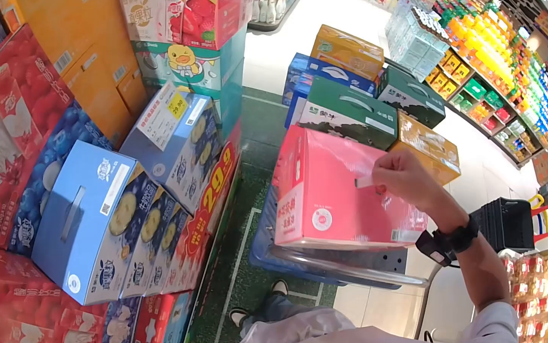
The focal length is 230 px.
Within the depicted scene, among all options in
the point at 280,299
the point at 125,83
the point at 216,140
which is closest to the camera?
the point at 125,83

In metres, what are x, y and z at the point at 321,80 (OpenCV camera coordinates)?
(0.132, -0.258, 0.618)

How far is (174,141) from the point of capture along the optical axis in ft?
1.72

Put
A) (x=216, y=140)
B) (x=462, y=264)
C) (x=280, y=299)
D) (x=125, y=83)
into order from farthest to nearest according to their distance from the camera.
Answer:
(x=280, y=299), (x=216, y=140), (x=125, y=83), (x=462, y=264)

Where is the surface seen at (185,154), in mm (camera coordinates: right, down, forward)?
(-216, -44, 548)

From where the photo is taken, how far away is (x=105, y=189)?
1.032 feet

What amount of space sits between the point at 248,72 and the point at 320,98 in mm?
1567

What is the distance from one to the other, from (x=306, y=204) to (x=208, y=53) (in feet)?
1.31

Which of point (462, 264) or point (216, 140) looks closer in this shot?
point (462, 264)

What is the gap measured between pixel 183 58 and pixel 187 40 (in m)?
0.08

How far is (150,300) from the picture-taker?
1.991 feet

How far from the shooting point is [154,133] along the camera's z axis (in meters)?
0.48

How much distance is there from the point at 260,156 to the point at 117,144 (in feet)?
3.81

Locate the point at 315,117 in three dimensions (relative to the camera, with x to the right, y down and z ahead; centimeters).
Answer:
(11.1, -14.6, 61.8)

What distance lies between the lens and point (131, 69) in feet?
1.71

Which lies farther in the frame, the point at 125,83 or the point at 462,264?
the point at 125,83

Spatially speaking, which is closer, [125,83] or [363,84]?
[125,83]

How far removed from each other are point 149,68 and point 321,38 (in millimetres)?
579

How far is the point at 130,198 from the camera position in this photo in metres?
0.34

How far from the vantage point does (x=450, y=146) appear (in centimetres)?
64.0

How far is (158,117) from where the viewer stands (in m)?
0.48

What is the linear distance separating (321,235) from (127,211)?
1.063ft

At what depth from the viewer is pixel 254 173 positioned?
159.5 centimetres
